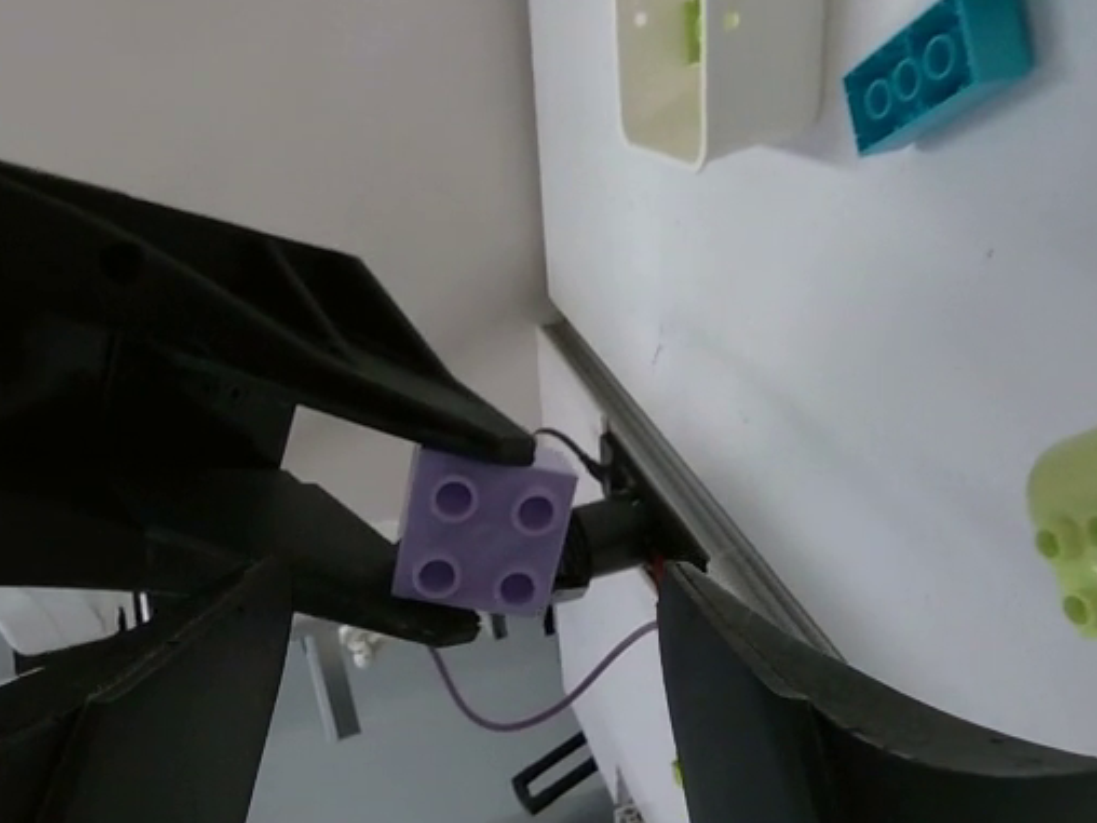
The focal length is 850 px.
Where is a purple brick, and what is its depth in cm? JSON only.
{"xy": [482, 538], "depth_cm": 16.4}
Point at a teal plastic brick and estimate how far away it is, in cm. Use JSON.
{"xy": [964, 48], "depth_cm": 26.6}
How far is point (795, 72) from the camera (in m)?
0.357
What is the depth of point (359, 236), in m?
0.802
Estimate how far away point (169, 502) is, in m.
0.178
